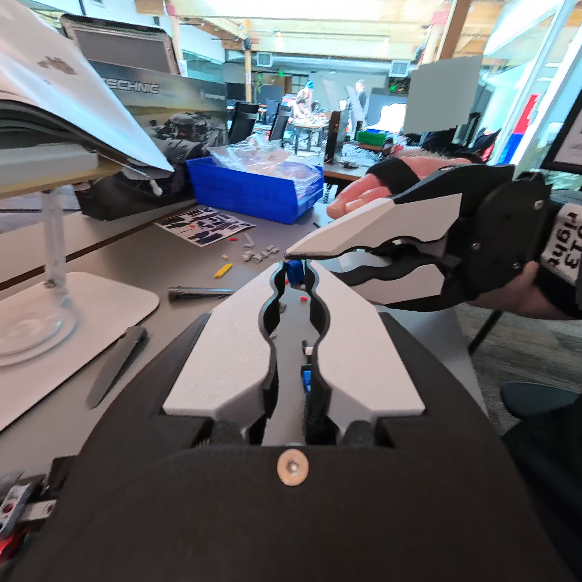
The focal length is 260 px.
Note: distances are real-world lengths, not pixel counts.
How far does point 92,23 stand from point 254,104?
187.6cm

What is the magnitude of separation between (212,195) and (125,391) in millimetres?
645

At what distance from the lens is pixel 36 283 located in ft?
1.165

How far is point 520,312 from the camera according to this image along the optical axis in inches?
12.88

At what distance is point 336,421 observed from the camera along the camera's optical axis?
7.4 centimetres

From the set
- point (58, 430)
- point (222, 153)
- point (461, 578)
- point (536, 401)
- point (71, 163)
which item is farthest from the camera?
point (222, 153)

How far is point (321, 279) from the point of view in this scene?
0.113 m

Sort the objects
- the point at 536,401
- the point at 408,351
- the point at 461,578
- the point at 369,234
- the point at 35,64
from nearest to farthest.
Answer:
the point at 461,578
the point at 408,351
the point at 369,234
the point at 35,64
the point at 536,401

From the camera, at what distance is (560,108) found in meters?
2.998

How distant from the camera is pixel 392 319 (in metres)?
0.091

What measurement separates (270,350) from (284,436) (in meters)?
0.171

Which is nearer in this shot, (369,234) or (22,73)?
(369,234)

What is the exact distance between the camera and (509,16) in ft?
13.469

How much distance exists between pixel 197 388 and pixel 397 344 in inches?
2.38

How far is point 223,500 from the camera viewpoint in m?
0.046

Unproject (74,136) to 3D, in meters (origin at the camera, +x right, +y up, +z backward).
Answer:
(-0.194, 0.139, -0.233)

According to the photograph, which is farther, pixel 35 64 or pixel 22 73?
pixel 35 64

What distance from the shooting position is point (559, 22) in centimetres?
299.0

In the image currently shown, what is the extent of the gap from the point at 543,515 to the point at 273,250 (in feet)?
1.489

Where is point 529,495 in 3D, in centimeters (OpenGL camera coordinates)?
(22.8, -19.4, -24.3)

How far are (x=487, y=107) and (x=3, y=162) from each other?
2.049 meters

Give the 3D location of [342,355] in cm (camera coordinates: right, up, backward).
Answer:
(1.6, -1.9, -7.7)

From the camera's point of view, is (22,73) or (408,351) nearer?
(408,351)
